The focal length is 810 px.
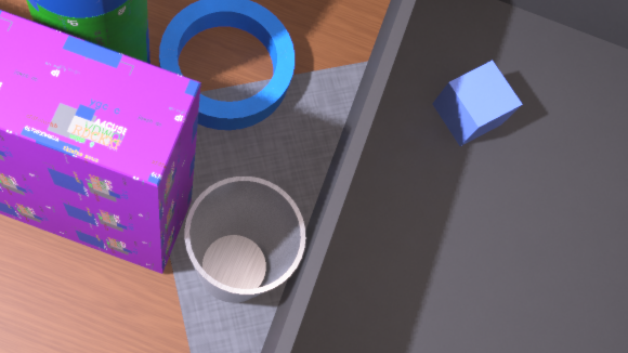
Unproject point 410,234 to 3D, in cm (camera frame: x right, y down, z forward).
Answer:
(7.2, 4.3, 61.3)

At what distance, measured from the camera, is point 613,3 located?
650 millimetres

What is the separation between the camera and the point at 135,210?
17.08 inches

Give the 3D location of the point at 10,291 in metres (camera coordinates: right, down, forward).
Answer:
(-0.213, 0.081, 0.556)

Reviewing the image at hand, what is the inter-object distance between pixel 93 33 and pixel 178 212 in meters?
0.13

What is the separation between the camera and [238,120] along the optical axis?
602mm

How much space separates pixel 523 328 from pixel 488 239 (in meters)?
0.07

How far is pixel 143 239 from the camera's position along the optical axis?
493 millimetres

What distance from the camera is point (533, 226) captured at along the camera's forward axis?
63.1 cm

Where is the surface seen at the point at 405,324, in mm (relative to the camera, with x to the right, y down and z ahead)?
(65, 106, 590)

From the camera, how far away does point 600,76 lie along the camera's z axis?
683 mm

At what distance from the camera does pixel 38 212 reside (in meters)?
0.52

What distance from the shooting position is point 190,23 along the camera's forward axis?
0.61 meters

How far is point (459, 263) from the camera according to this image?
61.2 cm
